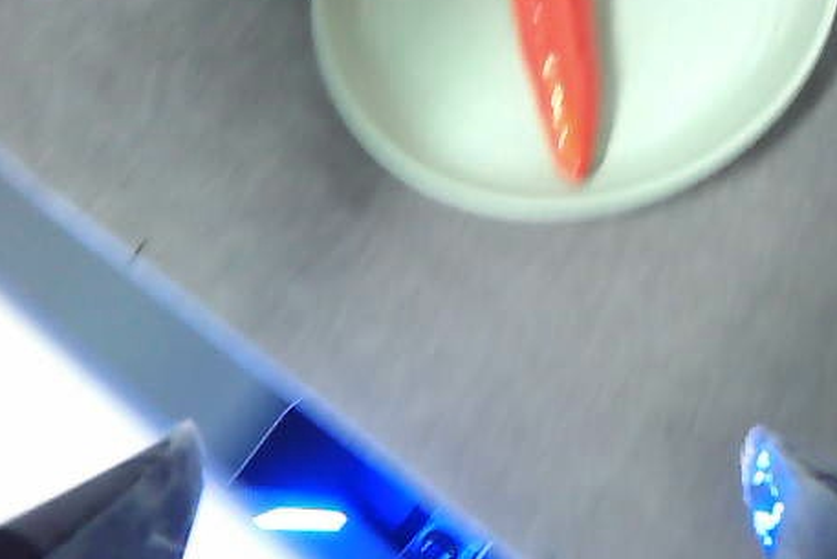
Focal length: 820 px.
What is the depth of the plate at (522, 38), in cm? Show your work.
Real size ≈ 19.0 cm
Endpoints: (314, 38), (825, 38)
Size in the image = 825 - 314 = 511 px
Distance = focal length * real size / size in the image = 820 * 19.0 / 511 = 30.5 cm
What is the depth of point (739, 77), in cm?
30.6
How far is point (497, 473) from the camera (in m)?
0.31
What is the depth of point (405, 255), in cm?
33.2
